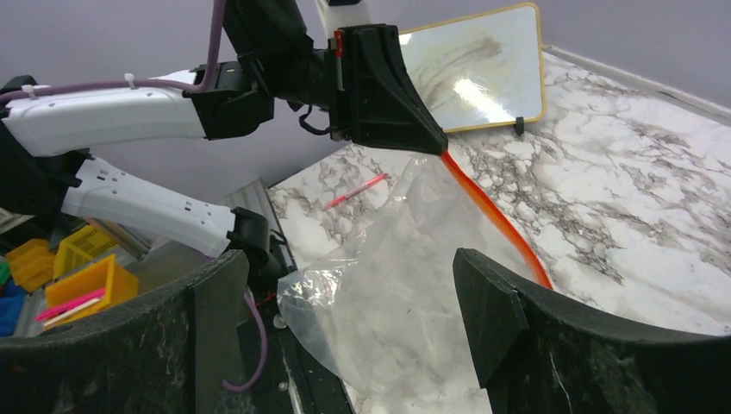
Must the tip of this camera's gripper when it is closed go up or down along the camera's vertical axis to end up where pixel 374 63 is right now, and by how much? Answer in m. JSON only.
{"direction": "up", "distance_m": 0.139}

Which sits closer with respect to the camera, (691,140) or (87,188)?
(87,188)

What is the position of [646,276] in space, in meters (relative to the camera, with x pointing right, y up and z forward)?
(0.354, -0.085, 0.470)

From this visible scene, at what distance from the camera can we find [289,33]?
333 mm

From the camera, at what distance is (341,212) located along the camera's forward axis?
707 mm

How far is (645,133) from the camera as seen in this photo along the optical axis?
24.24 inches

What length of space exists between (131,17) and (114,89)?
28.6 cm

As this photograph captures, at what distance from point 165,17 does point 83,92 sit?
0.289 m

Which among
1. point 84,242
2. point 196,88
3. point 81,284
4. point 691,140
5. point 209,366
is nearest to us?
point 209,366

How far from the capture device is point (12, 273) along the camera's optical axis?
182.9 cm

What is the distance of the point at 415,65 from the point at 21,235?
2.404 metres

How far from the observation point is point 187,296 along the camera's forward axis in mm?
97

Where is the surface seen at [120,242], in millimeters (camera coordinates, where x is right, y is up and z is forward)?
(-509, -68, 759)

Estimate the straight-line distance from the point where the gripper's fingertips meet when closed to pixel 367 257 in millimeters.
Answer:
477

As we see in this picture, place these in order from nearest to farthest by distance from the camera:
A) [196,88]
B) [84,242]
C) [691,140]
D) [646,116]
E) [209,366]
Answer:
[209,366] → [196,88] → [691,140] → [646,116] → [84,242]

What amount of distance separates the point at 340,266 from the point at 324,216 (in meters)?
0.127

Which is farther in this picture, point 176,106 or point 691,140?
point 691,140

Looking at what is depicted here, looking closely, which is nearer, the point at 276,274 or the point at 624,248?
the point at 624,248

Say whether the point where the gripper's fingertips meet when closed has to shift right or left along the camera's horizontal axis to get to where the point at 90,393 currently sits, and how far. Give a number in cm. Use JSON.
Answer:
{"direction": "left", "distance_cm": 4.0}

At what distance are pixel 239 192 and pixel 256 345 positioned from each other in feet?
1.271

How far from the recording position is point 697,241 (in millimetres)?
479

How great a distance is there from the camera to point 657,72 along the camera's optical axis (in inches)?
26.83

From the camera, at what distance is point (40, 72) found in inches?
22.41

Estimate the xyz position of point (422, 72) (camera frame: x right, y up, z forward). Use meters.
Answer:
(0.107, 0.270, 0.733)

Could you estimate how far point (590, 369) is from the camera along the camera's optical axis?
2.39 inches

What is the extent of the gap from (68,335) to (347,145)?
0.821m

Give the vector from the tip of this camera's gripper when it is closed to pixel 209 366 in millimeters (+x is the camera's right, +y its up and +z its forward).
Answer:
(-40, -28, -39)
